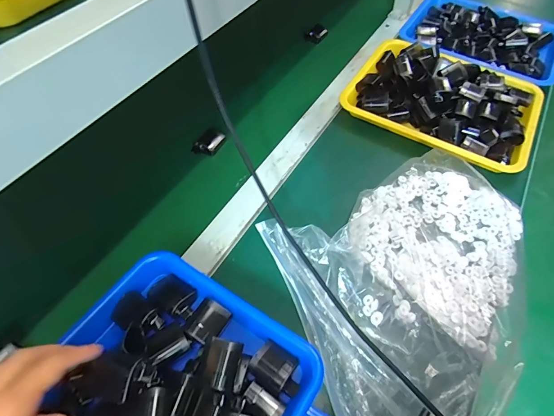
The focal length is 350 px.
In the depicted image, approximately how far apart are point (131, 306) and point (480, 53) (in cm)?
84.7

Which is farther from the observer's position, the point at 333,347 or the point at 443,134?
the point at 443,134

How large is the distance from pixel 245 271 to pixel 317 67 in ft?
1.62

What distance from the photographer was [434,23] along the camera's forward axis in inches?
31.65

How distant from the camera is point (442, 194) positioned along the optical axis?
0.53 meters

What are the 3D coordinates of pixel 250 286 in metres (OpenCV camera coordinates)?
(-0.033, 0.104, 0.473)

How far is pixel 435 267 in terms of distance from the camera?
0.46 m

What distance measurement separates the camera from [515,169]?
52.6 centimetres

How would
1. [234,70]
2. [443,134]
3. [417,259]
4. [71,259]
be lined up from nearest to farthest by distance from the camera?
[417,259] < [443,134] < [71,259] < [234,70]

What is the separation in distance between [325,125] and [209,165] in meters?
0.22

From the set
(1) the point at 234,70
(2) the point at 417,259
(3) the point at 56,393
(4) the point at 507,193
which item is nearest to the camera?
(3) the point at 56,393

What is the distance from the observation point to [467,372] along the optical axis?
386 mm

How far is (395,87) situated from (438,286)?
378 millimetres

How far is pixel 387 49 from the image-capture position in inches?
28.09

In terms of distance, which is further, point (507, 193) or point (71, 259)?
point (71, 259)

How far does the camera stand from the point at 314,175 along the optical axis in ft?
1.90

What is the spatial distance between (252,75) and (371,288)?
0.54m

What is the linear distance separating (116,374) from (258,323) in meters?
0.14

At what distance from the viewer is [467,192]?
0.53 metres

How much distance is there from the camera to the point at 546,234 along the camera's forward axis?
144.5 centimetres

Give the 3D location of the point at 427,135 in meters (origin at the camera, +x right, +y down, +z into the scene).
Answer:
(0.256, -0.123, 0.565)

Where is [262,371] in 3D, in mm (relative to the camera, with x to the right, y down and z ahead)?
(-13, 162, 355)
